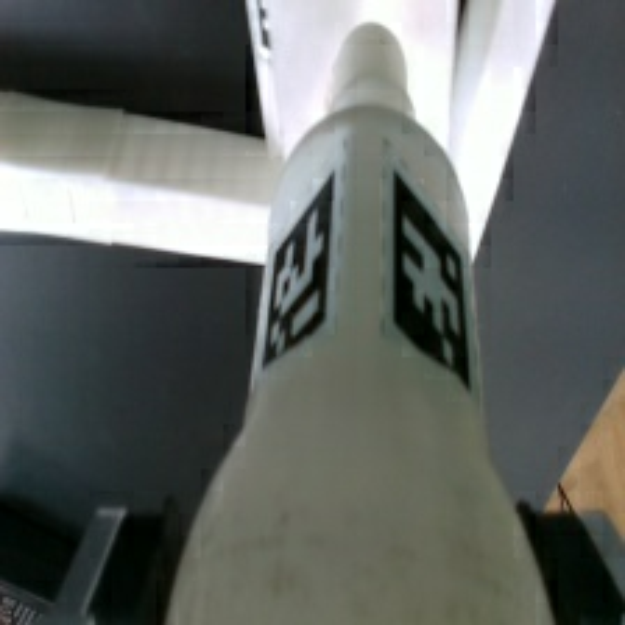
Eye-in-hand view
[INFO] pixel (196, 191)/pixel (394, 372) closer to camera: Pixel (394, 372).
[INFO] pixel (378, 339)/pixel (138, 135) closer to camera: Pixel (378, 339).
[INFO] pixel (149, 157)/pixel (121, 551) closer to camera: Pixel (121, 551).
